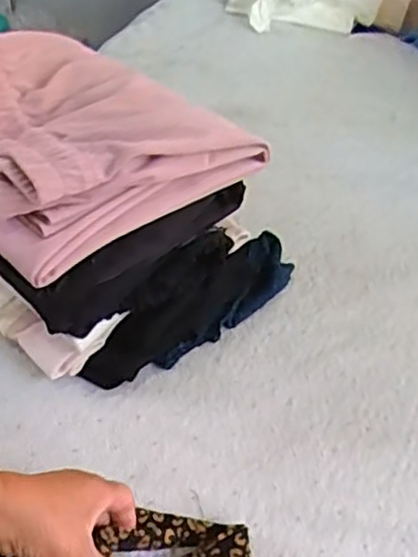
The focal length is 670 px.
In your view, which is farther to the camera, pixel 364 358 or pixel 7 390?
pixel 364 358

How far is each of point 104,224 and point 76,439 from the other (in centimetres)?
18.4

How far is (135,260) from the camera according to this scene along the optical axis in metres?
0.55

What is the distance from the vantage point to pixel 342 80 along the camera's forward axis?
1032 mm

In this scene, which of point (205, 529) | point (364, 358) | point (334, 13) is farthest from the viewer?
point (334, 13)

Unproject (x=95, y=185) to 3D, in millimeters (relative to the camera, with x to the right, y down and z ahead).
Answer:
(-86, -70, 521)

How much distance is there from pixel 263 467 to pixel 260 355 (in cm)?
12.8

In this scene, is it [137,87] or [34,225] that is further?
[137,87]

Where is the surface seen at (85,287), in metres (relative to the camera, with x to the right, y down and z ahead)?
(-0.097, 0.007, 0.530)

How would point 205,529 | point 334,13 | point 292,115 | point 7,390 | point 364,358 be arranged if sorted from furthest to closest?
point 334,13 > point 292,115 > point 364,358 > point 7,390 > point 205,529

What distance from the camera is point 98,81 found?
63.4 cm

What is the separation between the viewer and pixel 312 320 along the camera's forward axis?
2.305 ft

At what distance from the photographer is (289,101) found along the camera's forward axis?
980mm

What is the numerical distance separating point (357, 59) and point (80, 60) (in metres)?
0.58

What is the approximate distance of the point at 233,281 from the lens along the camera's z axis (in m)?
0.70

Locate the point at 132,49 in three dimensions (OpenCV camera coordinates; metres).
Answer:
(-0.112, -0.330, 1.020)

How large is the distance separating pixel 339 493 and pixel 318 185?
437 mm

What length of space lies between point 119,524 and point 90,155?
27.6 centimetres

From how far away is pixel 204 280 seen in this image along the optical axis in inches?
25.43

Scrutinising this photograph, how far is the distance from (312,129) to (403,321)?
1.136 ft

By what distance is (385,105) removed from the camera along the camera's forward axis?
997 millimetres

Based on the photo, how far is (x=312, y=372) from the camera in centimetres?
65.3

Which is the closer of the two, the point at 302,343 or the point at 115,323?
the point at 115,323
